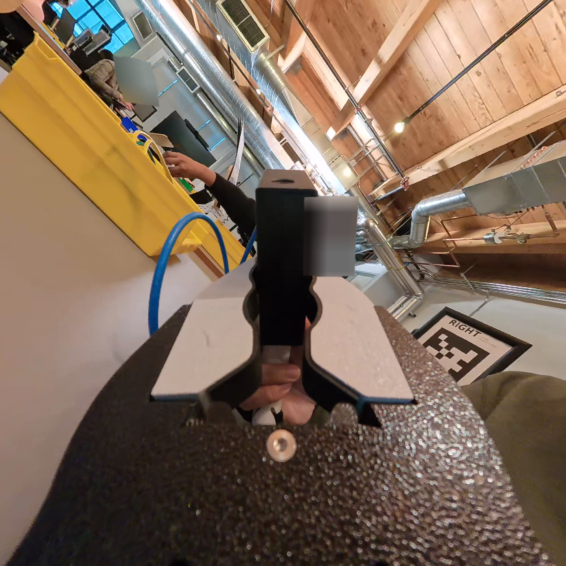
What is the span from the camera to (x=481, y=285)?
318.6 cm

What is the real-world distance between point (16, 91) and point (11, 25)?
6.209ft

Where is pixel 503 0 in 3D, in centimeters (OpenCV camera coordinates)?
(162.6, -208.0, 175.0)

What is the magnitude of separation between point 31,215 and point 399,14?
11.783 ft

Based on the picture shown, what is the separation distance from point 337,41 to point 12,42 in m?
3.285

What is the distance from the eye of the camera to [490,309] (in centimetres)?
305.1

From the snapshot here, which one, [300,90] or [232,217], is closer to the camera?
[232,217]

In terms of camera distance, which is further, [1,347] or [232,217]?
[232,217]

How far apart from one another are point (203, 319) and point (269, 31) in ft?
17.532

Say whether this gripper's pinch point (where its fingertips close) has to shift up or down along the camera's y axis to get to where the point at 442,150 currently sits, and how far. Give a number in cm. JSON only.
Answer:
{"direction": "up", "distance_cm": 165.1}

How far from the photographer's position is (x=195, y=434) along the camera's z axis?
0.167ft

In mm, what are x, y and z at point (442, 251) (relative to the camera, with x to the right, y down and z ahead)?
(2395, -479, 3556)

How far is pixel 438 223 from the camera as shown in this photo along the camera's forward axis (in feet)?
12.762

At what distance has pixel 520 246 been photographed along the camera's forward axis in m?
2.608

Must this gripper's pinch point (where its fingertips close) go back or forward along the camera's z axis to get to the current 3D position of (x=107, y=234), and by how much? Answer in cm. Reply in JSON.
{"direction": "forward", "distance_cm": 16.1}

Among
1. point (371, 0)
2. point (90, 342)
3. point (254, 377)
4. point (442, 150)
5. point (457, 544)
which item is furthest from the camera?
point (442, 150)

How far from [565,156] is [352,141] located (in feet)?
10.517

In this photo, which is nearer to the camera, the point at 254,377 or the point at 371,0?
the point at 254,377

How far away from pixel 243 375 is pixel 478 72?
3366mm

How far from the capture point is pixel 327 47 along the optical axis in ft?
10.615

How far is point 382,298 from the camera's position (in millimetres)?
4392

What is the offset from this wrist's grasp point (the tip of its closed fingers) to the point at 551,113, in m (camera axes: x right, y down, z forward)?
(1.905, -1.190, 1.540)

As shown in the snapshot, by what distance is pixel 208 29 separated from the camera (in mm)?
4602

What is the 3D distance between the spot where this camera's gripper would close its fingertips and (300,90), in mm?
5017

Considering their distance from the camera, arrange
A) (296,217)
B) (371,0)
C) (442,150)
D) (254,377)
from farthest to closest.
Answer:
(442,150) > (371,0) > (296,217) > (254,377)

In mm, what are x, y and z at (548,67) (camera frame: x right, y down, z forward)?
(2012, -1638, 1802)

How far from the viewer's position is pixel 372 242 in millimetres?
3915
